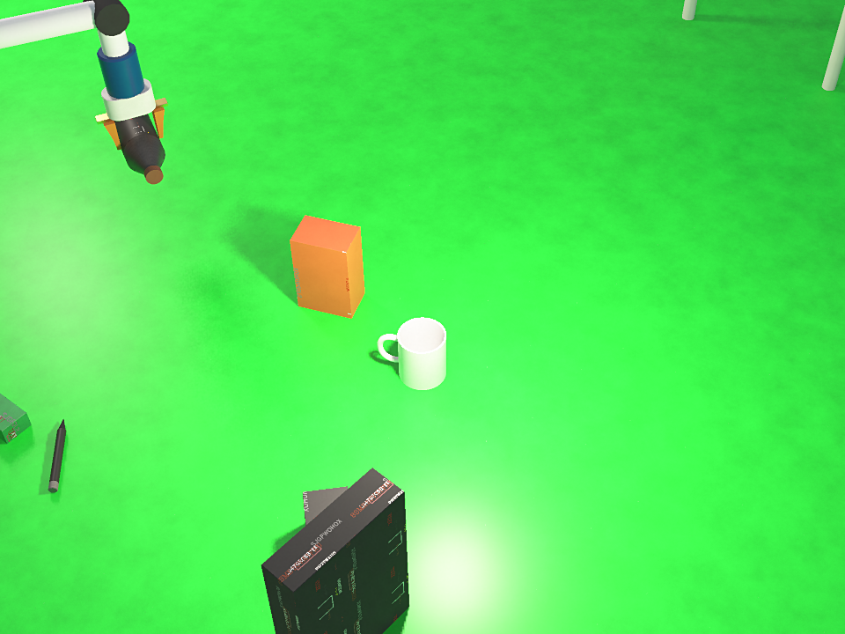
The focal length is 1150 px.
Tell me if the spot at (42,53) is farther away than the mug located at (419,364). True or false? True.
If I'm looking through this camera, how far away is the box located at (328,266) in cm? 193cm.
What distance separates the spot at (101,52) from the camera in cm? 186cm.
Kindly provide the distance between the marker located at (57,459) and the mug located at (419,364). [cm] 58cm.
Is the marker located at (57,459) nearer than 300cm to the camera or not? True or false? True.
